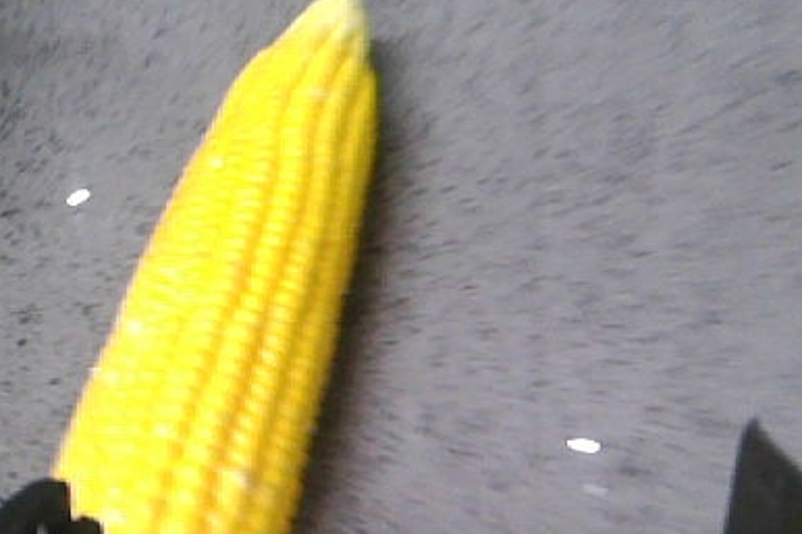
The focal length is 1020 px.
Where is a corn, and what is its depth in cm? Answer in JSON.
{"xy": [181, 454], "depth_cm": 20.8}
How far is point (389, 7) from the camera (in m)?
0.336
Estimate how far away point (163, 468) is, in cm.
20.6
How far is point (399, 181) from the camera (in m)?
0.296
